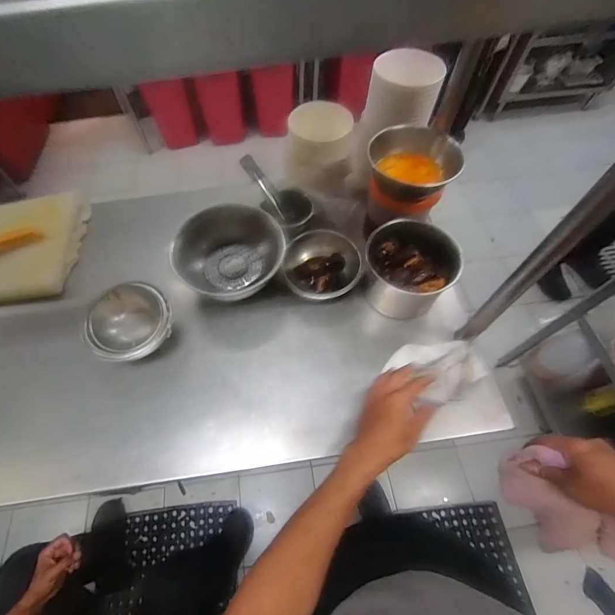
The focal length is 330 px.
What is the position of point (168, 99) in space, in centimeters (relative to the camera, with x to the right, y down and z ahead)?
(-88.8, -131.8, 205.3)

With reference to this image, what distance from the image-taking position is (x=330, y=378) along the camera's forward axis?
0.621 m

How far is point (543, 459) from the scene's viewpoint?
0.452 meters

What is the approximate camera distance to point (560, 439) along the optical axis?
44.9 centimetres

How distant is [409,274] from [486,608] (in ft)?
1.591

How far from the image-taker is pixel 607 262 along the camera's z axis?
1.868 meters

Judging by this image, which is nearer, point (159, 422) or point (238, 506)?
point (159, 422)

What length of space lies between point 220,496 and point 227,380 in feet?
3.019

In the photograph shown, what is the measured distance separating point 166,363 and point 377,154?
58.3 cm

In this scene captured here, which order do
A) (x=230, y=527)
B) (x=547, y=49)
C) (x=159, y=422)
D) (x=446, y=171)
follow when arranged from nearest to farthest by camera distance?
1. (x=159, y=422)
2. (x=446, y=171)
3. (x=230, y=527)
4. (x=547, y=49)

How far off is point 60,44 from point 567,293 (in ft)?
7.538

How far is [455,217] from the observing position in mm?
1973

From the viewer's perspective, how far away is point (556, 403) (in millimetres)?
1345

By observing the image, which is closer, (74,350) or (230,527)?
(74,350)

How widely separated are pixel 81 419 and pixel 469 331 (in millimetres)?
756

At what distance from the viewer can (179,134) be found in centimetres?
219.3

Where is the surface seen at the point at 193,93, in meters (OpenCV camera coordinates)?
(-0.730, -1.347, 2.054)

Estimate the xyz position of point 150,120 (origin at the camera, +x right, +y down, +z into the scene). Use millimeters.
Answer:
(-1046, -1230, 2125)

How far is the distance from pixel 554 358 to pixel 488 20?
1.216 metres

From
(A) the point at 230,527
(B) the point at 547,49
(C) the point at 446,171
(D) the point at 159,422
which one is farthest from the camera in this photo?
(B) the point at 547,49

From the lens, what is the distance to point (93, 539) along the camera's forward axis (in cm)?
116.0

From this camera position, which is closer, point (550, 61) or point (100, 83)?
point (100, 83)

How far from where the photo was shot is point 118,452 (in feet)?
1.893
